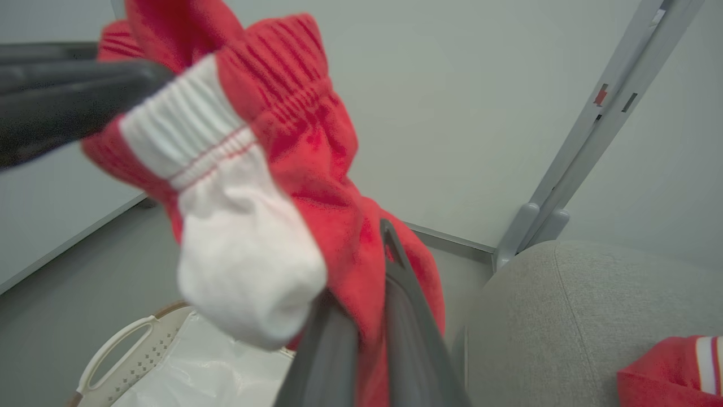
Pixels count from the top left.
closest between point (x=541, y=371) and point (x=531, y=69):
Point (x=541, y=371)
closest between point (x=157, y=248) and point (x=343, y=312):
Point (x=343, y=312)
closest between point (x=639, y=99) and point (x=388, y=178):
Point (x=639, y=99)
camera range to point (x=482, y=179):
627 millimetres
